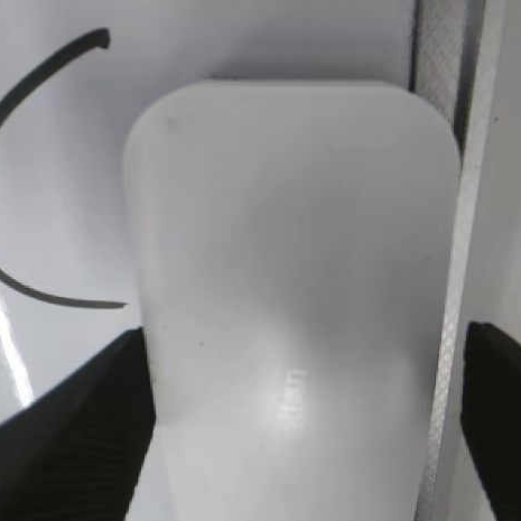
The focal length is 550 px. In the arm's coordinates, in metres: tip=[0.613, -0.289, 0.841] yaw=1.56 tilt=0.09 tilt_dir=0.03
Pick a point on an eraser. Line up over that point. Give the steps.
Eraser: pixel (289, 281)
Where the gripper would land: (308, 364)
Gap right in the image ≈ -0.004 m
Gap up in the image ≈ 0.024 m
Image right, in the arm's axes = (cos(yaw), sin(yaw)) = (cos(1.56), sin(1.56)) = (0.011, 1.000)
Image up, in the arm's axes = (-sin(yaw), cos(yaw)) = (-1.000, 0.011)
Move = gap right × image right + gap up × image up = -0.004 × (0.011, 1.000) + 0.024 × (-1.000, 0.011) = (-0.024, -0.004) m
Target = tip + move = (0.613, -0.289) + (-0.024, -0.004) = (0.589, -0.293) m
Distance to move = √((-0.024)² + (-0.004)²) = 0.024 m
Lined up before the move (within 0.02 m)? 0.024 ≥ 0.02, so no
